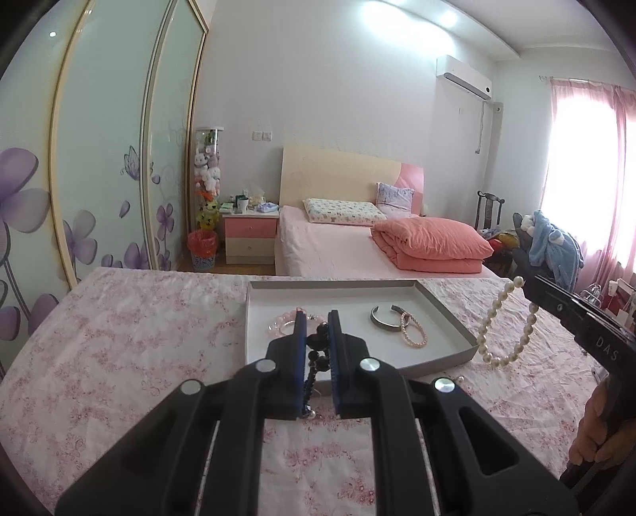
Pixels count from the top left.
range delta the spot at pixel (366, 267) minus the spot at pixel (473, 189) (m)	-1.34
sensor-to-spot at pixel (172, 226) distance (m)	1.70
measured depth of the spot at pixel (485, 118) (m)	2.23
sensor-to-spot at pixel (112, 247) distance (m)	0.91
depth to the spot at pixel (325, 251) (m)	1.42
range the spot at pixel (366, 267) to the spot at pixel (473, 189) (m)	2.44
